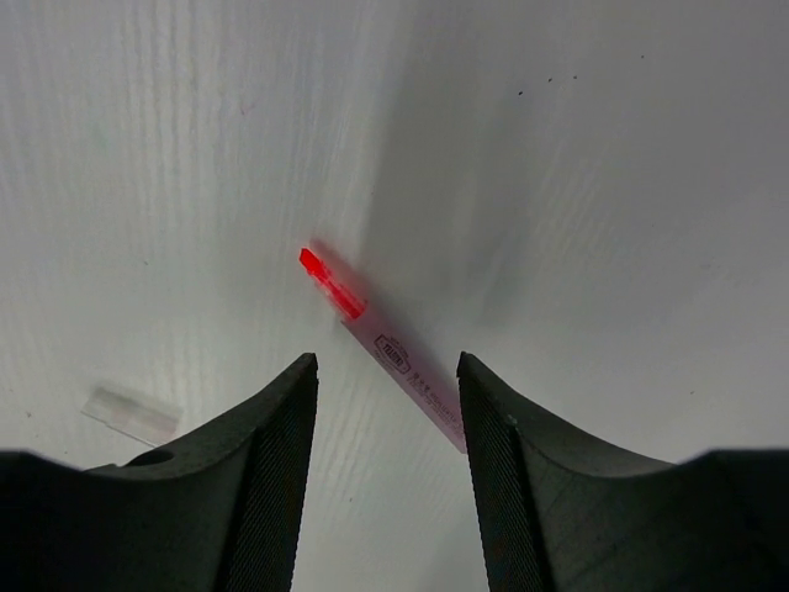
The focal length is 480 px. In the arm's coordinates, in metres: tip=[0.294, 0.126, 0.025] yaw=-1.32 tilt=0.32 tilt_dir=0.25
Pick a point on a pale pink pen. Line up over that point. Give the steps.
Pale pink pen: pixel (396, 360)
Where the gripper would land: (386, 342)
Offset right in the picture ≈ 0.003 m
Offset up in the picture ≈ -0.008 m
Picture right, in the arm's axes = (cos(yaw), sin(yaw)) = (cos(-1.32), sin(-1.32)) = (0.248, -0.969)
Picture up, in the arm's axes = (-sin(yaw), cos(yaw)) = (0.969, 0.248)
Move = offset right × picture right + offset up × picture up = 0.003 × (0.248, -0.969) + (-0.008) × (0.969, 0.248) = (-0.007, -0.005) m
New position = tip + move = (0.294, 0.126) + (-0.007, -0.005) = (0.287, 0.121) m
Distance to move = √((-0.007)² + (-0.005)²) = 0.009 m
Lined up before the move (within 0.02 m)? 0.009 < 0.02, so yes
